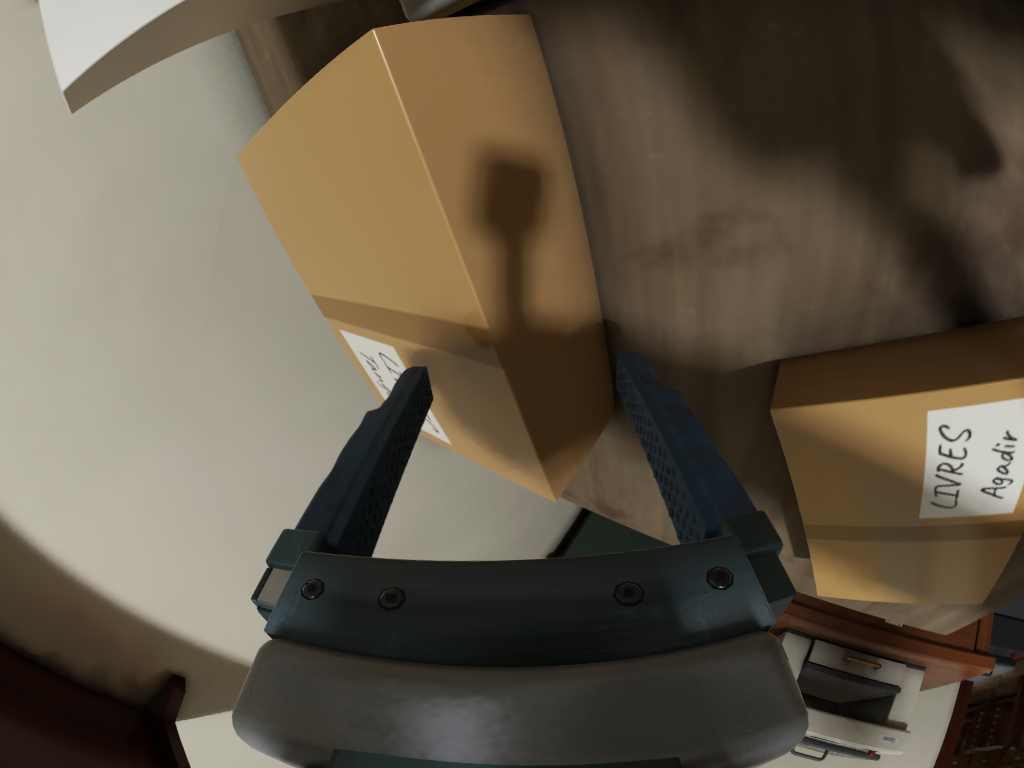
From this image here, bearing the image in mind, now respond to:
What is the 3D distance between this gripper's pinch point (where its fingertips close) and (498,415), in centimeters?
3.1

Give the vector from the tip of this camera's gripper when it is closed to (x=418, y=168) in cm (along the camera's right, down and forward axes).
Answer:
(-3.3, -6.2, -6.4)

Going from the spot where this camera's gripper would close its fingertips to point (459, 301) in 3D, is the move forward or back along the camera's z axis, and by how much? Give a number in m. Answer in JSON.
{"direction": "back", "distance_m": 0.026}

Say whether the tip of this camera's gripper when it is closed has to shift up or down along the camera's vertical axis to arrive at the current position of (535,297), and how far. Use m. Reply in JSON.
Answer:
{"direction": "up", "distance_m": 0.033}

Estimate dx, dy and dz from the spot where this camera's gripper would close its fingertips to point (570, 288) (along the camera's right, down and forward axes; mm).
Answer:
(23, -42, 12)

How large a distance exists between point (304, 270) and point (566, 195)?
0.168 m

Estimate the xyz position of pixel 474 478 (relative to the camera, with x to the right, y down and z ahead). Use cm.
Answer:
(-6.4, 16.2, 65.7)

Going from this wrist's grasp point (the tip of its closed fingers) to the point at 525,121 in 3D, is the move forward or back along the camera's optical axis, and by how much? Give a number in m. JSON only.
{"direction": "back", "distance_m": 0.041}

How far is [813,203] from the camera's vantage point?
103mm

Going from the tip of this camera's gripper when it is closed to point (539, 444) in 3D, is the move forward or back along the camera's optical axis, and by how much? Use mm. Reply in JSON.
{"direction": "forward", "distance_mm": 26}

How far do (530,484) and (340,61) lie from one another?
0.745 feet

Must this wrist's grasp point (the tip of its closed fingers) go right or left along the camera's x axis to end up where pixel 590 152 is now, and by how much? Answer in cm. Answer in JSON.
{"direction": "right", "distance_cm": 2.9}

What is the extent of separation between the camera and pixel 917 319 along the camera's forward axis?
9.6 cm

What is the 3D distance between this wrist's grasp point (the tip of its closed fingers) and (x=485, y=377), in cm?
1.6

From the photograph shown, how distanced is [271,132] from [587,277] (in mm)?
173

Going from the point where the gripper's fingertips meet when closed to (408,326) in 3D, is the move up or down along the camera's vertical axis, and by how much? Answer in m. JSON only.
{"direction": "up", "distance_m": 0.024}

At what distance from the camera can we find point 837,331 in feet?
0.419

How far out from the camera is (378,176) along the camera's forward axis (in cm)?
11.7

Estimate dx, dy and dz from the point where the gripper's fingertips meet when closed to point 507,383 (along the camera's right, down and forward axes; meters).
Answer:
(-0.006, 0.003, -0.006)

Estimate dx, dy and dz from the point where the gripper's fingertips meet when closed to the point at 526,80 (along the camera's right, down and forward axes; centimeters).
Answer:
(0.1, -11.4, -4.7)
